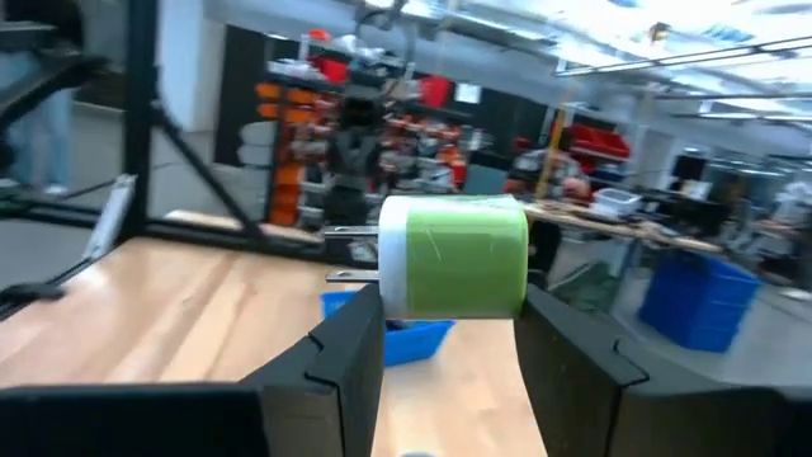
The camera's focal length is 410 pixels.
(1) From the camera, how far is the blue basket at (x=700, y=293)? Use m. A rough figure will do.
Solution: 2.7 metres.
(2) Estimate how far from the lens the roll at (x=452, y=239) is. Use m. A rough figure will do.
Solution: 0.1 metres.
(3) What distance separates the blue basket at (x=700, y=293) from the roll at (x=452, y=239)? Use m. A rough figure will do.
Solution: 3.3 metres.
